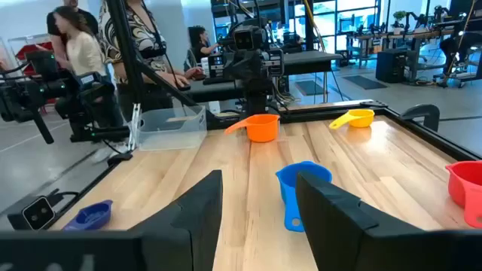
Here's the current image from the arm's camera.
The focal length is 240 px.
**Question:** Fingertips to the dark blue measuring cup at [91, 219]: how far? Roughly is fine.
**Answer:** 40 cm

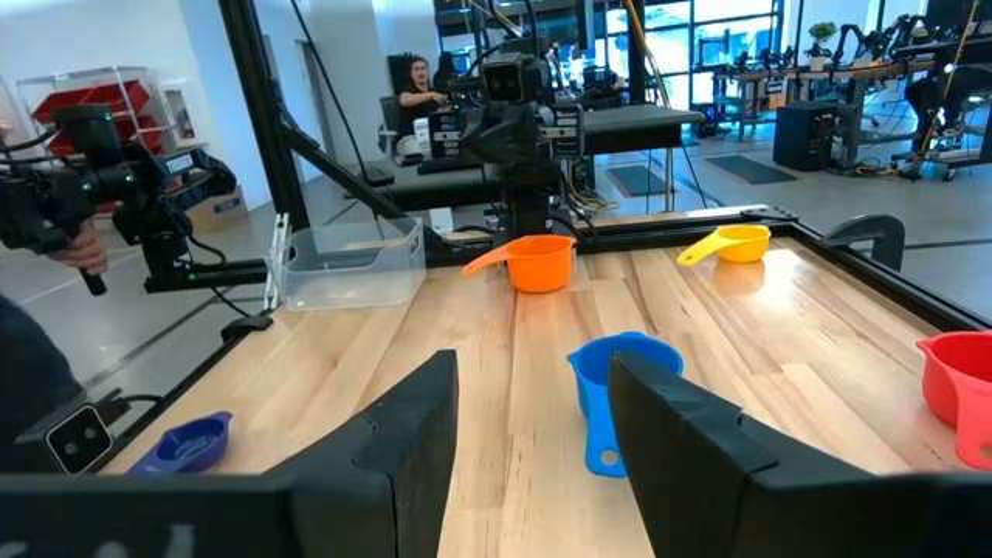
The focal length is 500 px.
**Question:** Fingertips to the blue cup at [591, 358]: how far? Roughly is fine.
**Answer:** 30 cm

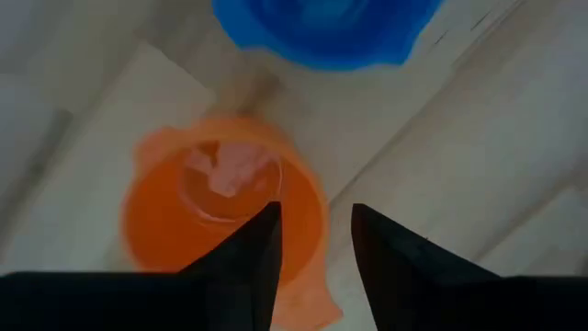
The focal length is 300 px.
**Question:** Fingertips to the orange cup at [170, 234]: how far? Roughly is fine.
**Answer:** 11 cm

